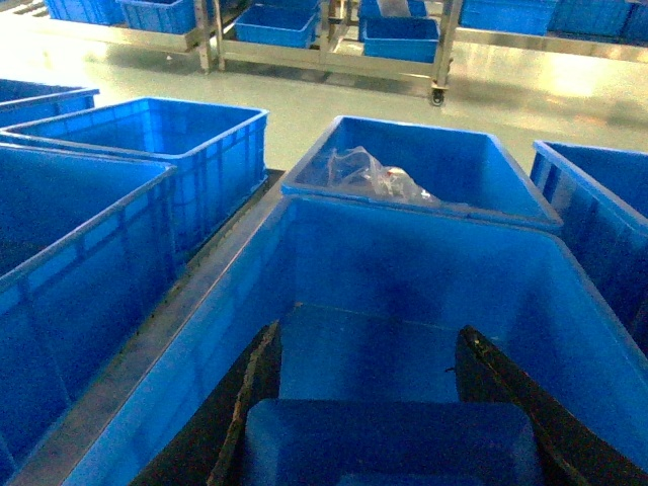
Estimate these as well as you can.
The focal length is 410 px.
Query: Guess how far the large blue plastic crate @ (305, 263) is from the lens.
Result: About 0.534m.
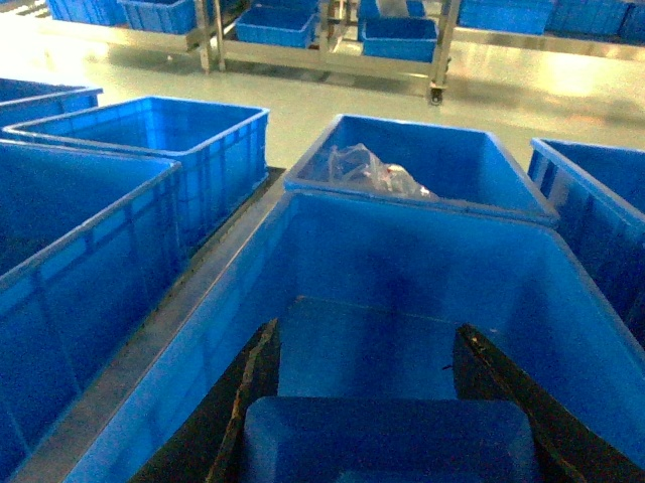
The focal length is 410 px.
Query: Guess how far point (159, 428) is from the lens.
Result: About 0.229m.
